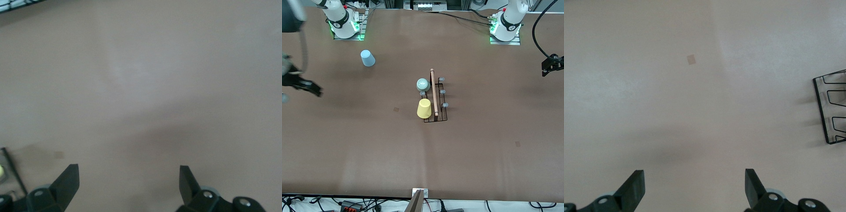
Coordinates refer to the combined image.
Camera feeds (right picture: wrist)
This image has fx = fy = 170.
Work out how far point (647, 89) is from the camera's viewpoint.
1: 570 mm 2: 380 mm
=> 1: 570 mm
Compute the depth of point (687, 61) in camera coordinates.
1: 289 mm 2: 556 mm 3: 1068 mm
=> 2: 556 mm
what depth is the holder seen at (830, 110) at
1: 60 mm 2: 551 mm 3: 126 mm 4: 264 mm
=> 2: 551 mm
